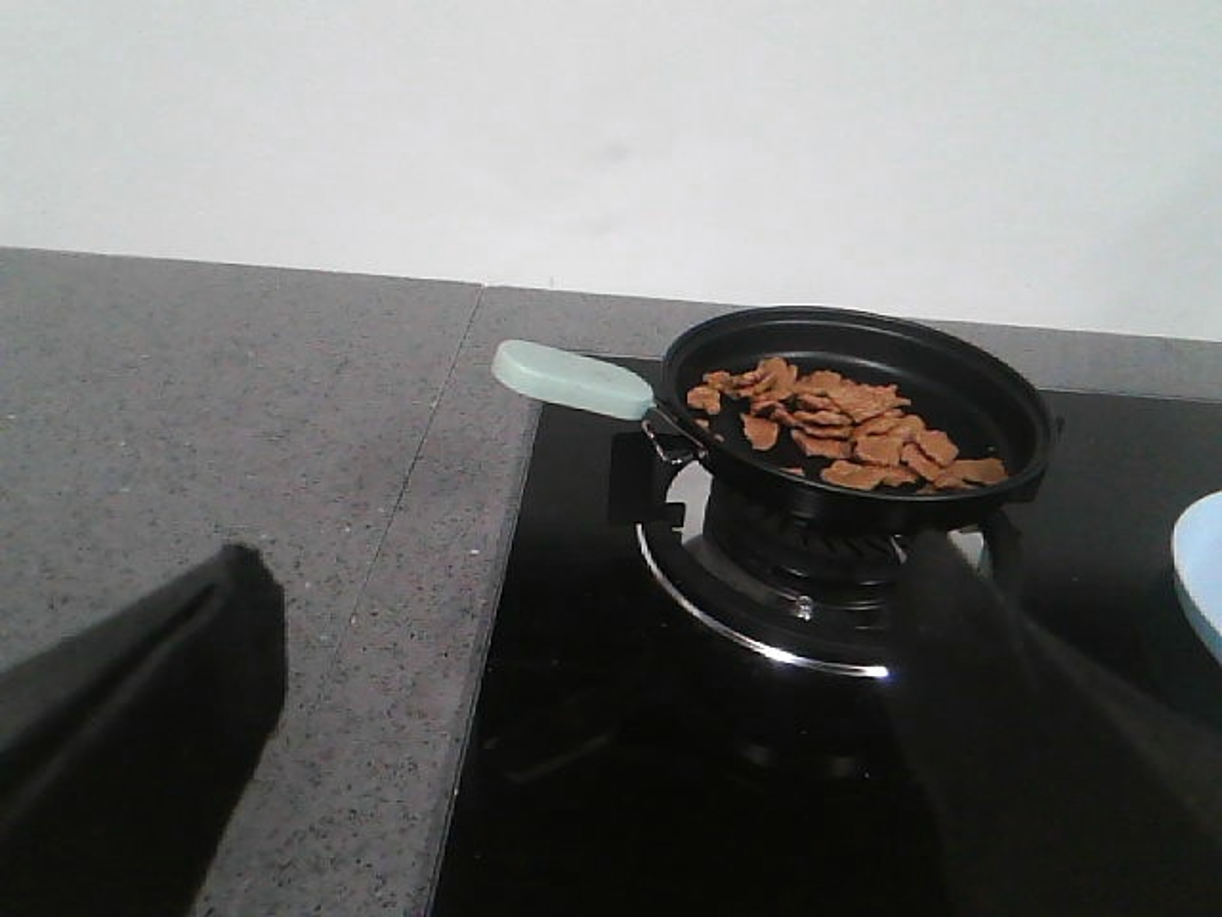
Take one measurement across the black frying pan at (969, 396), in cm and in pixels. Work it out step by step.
Actual size ≈ 22.2 cm
Edges: (496, 358), (1047, 458)
Size in the image = √((1047 − 496)² + (458 − 358)²) = 560 px
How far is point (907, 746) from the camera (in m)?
0.100
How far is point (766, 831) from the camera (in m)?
0.321
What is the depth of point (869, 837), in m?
0.322
